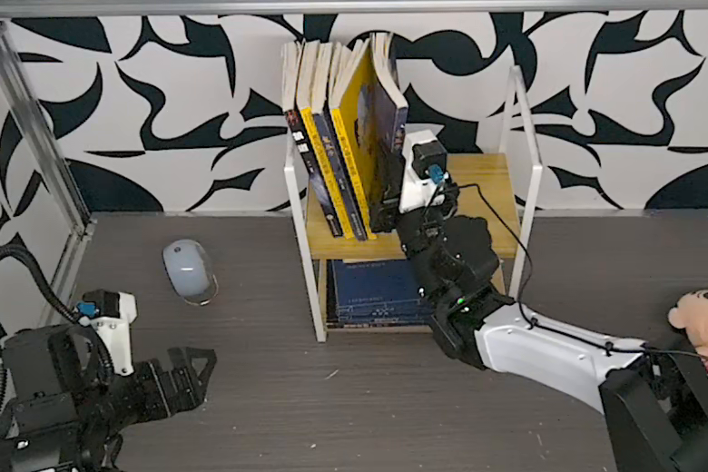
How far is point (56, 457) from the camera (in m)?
0.555
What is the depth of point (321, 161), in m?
0.824
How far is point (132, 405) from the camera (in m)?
0.705
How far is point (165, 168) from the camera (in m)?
1.204
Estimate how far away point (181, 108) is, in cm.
112.3
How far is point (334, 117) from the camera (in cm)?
77.8
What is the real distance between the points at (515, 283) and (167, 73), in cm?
61.7
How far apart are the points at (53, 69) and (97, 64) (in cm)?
6.9
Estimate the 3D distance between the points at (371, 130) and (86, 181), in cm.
61.6
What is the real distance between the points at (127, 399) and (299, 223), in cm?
29.4
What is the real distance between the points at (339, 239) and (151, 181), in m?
0.480
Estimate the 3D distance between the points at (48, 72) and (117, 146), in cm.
16.1
